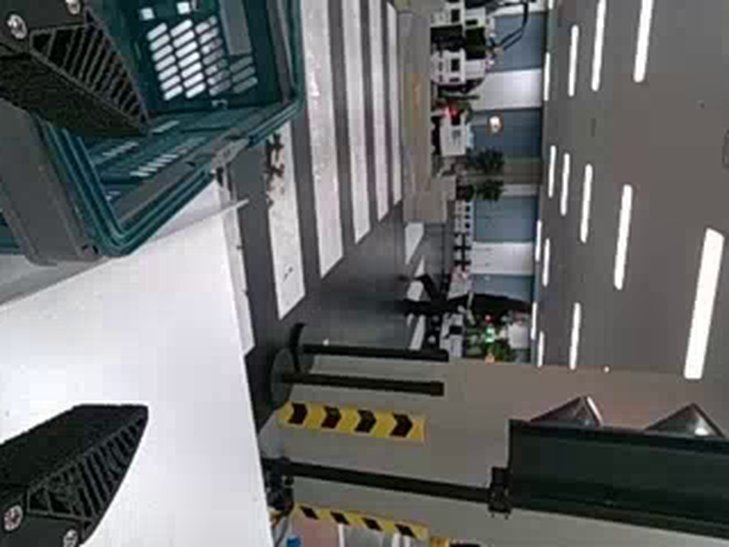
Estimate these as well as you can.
By what amount is the spot at pixel x=326, y=147 deeper than the spot at pixel x=199, y=320, in feet?
Answer:
approx. 9.3 feet
Checking: how far is the spot at pixel x=233, y=336 from my camera right now, in feet?
Answer:
approx. 2.2 feet
What's the camera depth reading for the spot at pixel x=433, y=343, in feet?
Answer:
approx. 31.8 feet
Would you say the spot at pixel x=686, y=90 lies more than 30 feet from where the camera is? True or false?
Answer:
false
